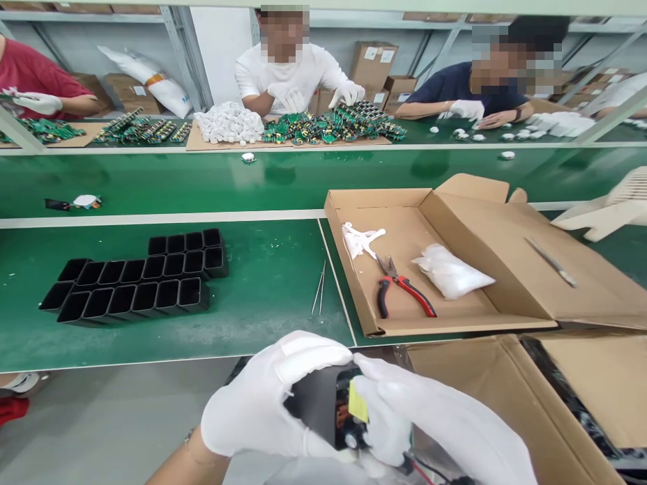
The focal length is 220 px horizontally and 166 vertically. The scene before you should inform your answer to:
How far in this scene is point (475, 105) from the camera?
99.8 cm

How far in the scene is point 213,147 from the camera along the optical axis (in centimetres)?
71.6

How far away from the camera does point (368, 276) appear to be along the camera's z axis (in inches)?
17.48

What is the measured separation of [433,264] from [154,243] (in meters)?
0.508

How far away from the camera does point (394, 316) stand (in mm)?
396

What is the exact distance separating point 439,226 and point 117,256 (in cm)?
65.7

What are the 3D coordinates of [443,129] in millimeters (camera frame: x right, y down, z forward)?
(544, -694, 1135)

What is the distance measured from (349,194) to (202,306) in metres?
0.488

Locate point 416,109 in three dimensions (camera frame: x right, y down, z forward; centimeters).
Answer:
(38.8, -75.9, 103.1)

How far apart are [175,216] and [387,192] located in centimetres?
56.0

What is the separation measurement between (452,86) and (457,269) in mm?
1191

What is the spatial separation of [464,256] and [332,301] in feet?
1.003

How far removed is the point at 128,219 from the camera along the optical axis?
1.435 ft

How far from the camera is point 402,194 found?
2.108 feet

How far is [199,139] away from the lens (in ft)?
2.443

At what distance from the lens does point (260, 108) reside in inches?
32.78

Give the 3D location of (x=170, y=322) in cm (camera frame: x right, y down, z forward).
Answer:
(-24.9, 17.5, 32.5)

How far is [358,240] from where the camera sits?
1.603 feet
